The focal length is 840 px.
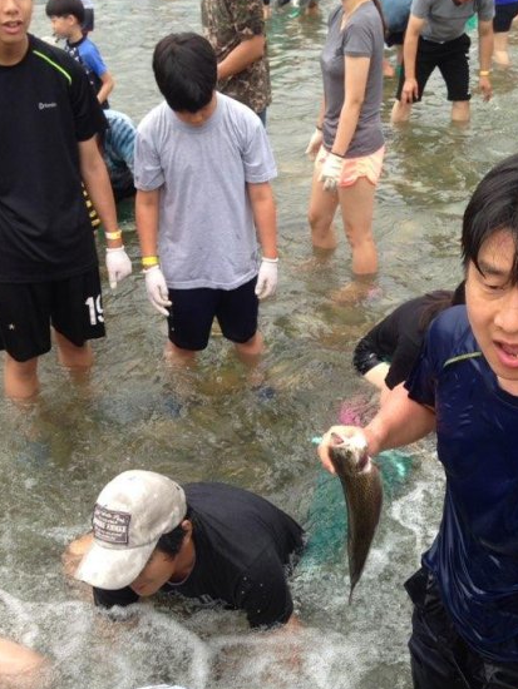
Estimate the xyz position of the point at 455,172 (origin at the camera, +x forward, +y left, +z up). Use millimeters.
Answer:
(7704, -1809, 1584)

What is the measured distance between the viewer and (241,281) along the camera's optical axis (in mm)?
4222

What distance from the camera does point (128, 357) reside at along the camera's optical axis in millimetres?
5159

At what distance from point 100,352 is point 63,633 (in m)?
2.11

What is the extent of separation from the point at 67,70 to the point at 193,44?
58cm

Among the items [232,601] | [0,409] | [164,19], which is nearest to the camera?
[232,601]

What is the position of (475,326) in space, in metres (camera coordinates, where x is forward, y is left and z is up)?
(1.70, -0.44, 0.04)

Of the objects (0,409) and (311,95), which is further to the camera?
(311,95)

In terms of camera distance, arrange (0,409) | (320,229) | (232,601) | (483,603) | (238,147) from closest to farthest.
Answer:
(483,603), (232,601), (238,147), (0,409), (320,229)

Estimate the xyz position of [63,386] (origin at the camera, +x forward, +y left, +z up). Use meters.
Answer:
(4.81, 1.11, -0.24)

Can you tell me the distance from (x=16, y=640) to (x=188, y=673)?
728 mm

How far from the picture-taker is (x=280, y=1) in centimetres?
1565

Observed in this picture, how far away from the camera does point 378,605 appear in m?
3.50

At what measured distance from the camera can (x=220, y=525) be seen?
2.98 metres

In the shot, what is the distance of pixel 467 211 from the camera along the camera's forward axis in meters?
1.67

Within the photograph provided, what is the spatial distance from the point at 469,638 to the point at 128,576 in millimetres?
1085

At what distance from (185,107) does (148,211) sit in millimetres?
593

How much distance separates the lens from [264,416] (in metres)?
4.61

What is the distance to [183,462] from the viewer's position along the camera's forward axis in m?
4.32

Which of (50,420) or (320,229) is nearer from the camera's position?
(50,420)

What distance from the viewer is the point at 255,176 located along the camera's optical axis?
160 inches

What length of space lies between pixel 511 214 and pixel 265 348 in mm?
3645

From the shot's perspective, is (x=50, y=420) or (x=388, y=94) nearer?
(x=50, y=420)
